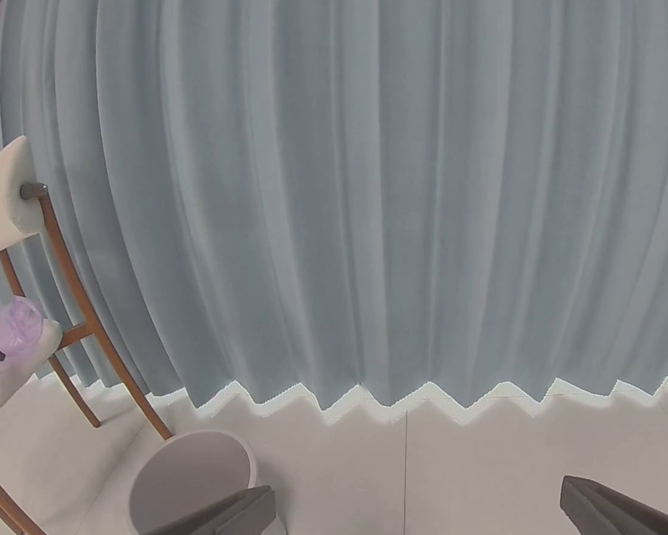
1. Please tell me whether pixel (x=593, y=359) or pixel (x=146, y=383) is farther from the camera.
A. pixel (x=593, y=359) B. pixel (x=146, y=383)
B
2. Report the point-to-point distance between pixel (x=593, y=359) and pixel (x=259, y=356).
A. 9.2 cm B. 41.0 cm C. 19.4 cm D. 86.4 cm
D
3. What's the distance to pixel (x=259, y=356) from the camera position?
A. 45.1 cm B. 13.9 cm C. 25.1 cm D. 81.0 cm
D
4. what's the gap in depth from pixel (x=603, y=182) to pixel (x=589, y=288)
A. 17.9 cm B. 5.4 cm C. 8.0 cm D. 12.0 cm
C
